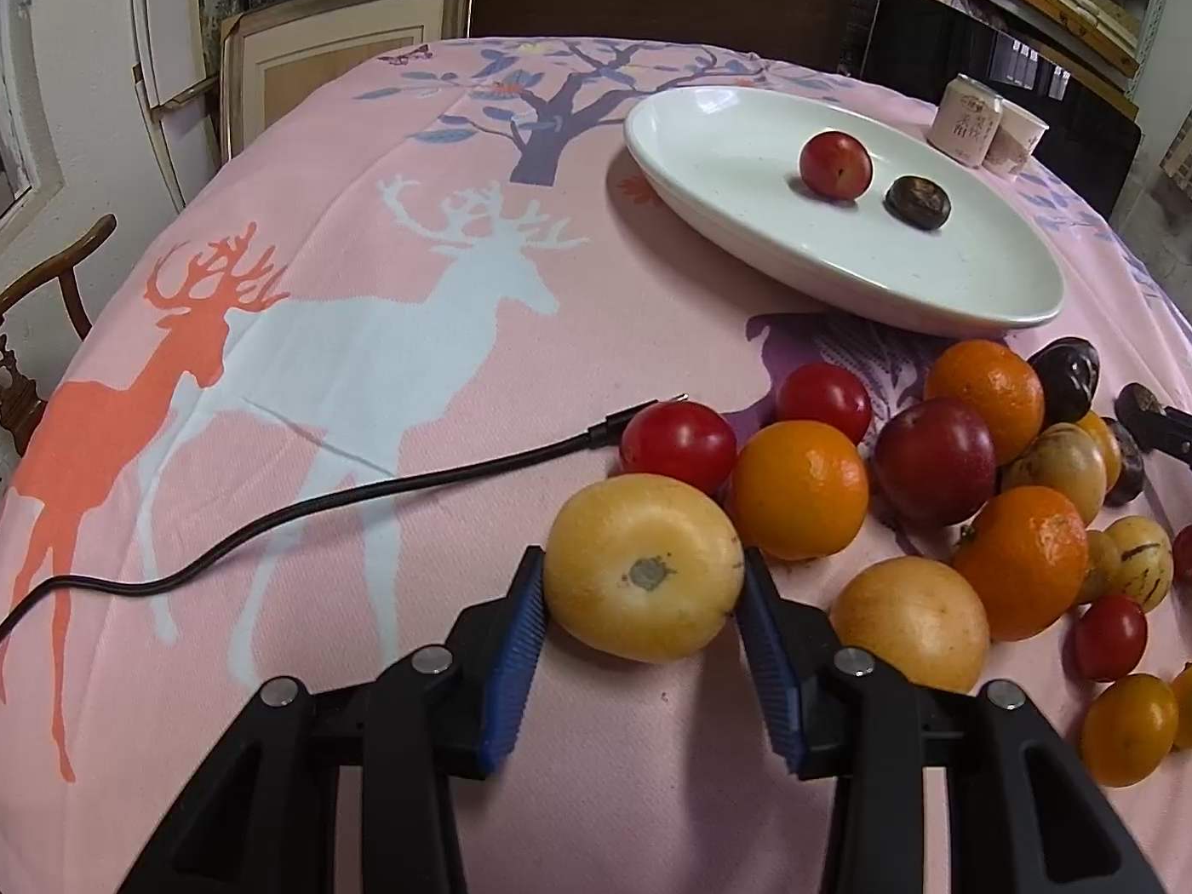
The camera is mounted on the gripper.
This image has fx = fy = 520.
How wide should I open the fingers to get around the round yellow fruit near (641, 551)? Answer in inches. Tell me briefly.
I'd estimate 1.6 inches.
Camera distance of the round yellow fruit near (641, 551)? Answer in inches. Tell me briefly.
About 4.0 inches from the camera.
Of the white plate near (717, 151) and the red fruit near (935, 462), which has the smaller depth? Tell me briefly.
The red fruit, it seems.
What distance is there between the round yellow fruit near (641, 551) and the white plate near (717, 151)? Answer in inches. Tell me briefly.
Somewhere around 10.3 inches.
